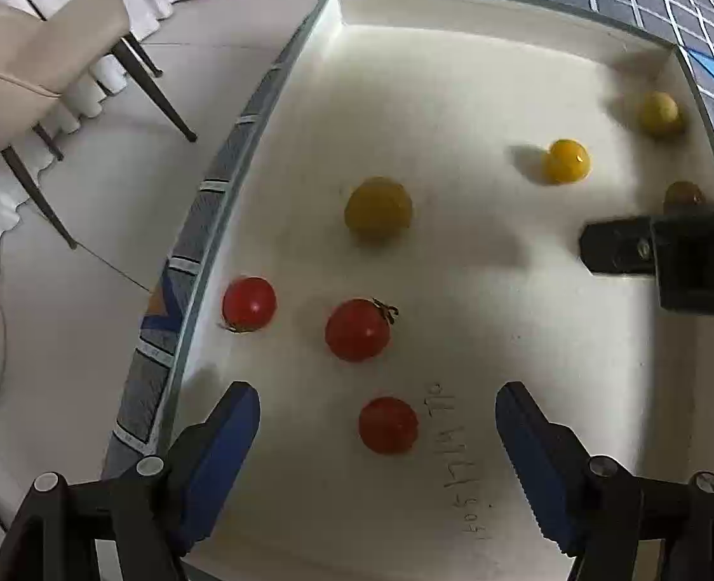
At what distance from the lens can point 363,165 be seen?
169 mm

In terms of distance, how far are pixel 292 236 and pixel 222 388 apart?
0.069 metres

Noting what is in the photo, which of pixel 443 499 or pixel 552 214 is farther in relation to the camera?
pixel 552 214

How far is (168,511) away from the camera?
64mm

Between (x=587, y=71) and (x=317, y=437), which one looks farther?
(x=587, y=71)

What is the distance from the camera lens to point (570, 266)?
5.62 inches

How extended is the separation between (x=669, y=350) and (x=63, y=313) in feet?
3.846

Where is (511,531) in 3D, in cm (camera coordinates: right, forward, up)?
(5.6, 11.8, -9.0)

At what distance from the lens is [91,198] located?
3.067 ft

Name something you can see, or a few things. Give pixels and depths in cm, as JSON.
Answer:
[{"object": "white tray", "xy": [500, 59], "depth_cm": 18.1}, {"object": "dark-yellow tomato", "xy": [683, 194], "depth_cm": 13.1}]

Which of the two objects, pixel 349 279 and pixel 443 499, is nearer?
pixel 443 499

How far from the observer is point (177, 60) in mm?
1050

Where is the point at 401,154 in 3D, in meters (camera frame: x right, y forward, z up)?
(0.020, 0.168, 0.061)

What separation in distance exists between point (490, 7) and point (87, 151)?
51.11 inches

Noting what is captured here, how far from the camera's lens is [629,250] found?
0.102 meters

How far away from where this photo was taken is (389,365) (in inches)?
5.58

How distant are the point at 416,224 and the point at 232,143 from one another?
0.109 meters

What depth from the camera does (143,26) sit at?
109.3 cm
